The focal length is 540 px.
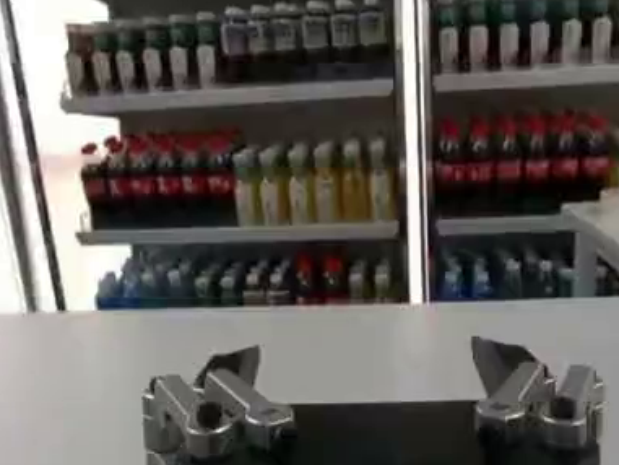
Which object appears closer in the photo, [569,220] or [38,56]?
[569,220]

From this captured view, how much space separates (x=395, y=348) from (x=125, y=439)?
257 mm

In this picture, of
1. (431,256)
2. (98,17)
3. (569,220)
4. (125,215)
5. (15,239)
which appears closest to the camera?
(569,220)

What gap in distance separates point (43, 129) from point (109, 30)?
862mm

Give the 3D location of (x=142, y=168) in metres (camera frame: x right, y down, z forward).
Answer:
(-0.447, -0.172, 1.496)

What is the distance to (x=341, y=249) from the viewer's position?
5.066 feet

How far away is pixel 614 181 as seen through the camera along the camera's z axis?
127.1 cm

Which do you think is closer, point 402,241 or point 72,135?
point 402,241

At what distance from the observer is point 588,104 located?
1523mm

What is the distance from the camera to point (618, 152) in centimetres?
125.8

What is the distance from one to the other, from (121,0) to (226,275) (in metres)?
0.916

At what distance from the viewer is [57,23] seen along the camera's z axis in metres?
2.055

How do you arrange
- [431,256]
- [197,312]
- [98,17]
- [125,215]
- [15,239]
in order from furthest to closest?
[15,239]
[98,17]
[125,215]
[431,256]
[197,312]

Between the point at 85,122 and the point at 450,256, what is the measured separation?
58.15 inches

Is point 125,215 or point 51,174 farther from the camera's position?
point 51,174

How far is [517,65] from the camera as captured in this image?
1304mm

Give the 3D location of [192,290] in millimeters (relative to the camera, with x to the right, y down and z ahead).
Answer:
(-322, 161, 1529)

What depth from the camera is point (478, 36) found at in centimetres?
129.6

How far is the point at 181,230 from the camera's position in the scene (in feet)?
4.787

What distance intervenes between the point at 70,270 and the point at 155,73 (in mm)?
1157

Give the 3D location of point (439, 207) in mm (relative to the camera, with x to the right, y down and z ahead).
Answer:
(331, -63, 1344)

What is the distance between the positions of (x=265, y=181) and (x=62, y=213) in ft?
3.896

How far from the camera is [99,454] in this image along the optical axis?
0.408 meters
